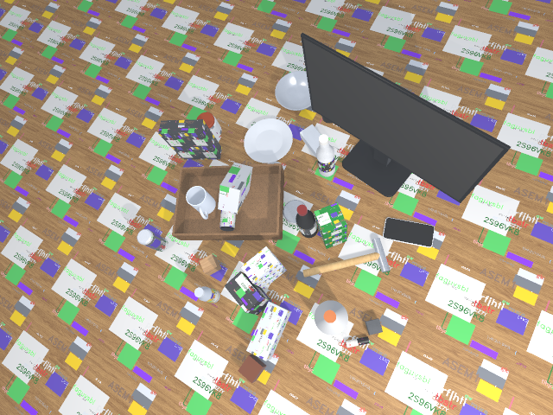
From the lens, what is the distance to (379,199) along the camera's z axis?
4.204 feet

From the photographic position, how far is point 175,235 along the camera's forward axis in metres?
1.29

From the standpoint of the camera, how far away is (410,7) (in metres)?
1.51

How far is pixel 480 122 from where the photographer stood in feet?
4.28

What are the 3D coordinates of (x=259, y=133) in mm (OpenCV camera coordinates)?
(-66, -288, 1442)

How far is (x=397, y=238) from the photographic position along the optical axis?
4.009 feet

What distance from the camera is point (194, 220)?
4.517 feet

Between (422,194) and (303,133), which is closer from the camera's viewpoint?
(422,194)

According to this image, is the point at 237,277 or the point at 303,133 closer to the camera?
the point at 237,277

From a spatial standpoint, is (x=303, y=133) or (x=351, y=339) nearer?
(x=351, y=339)

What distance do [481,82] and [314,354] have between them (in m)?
1.13

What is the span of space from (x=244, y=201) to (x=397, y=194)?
0.54m

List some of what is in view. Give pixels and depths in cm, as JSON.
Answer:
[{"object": "box", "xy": [247, 294], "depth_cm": 109.5}, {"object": "plate", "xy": [268, 140], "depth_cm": 142.6}, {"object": "bottle", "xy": [331, 317], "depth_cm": 89.3}]

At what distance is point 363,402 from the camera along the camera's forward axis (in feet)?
3.60

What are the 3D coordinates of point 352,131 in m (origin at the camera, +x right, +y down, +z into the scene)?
(0.254, -0.254, 1.243)

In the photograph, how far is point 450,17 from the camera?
1459mm

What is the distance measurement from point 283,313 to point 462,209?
0.68 m

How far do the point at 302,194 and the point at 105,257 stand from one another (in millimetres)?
779
